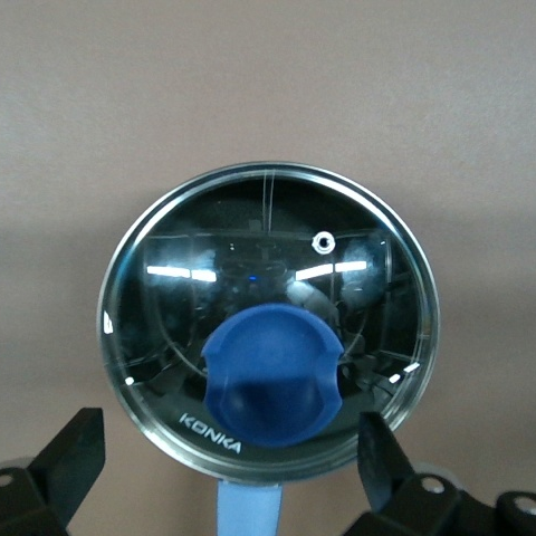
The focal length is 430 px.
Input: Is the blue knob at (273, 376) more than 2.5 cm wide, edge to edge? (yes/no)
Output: yes
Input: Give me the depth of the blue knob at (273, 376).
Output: Roughly 17.9 cm from the viewpoint.
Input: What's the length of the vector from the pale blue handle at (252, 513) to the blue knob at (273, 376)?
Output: Somewhere around 11.2 cm.
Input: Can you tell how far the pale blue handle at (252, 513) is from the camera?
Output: About 24.3 cm from the camera.
